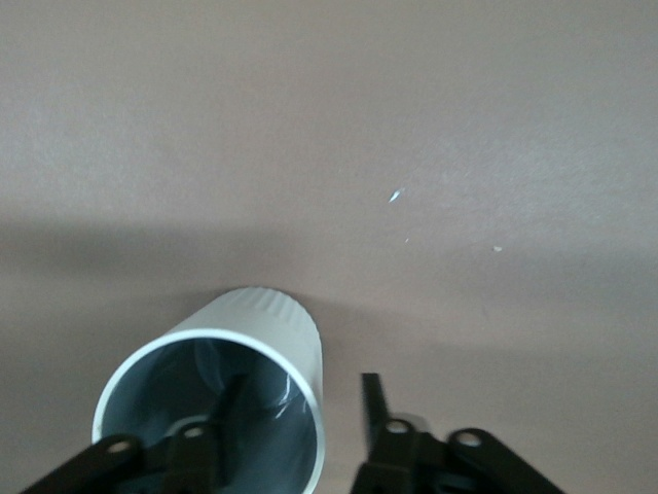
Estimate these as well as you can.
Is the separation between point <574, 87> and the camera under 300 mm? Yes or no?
yes

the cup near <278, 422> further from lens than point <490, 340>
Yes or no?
no

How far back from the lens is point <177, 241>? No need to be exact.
221 mm

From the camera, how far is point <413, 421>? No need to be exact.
226 mm

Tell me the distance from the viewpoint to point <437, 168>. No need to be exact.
218 mm

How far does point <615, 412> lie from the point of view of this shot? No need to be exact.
231 mm

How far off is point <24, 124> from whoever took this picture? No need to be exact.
213 mm

